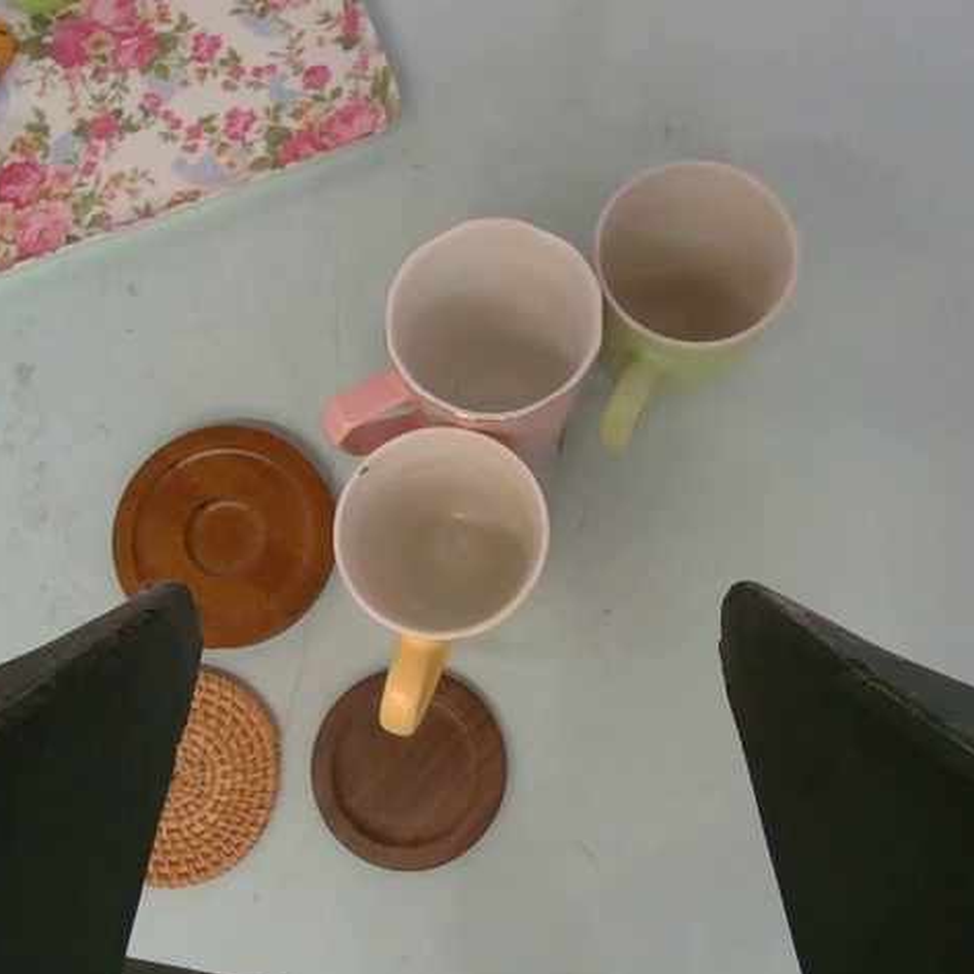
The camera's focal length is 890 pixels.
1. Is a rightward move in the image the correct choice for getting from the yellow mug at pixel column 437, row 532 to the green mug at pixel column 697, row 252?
yes
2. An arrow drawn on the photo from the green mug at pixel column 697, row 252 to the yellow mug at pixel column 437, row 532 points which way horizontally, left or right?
left
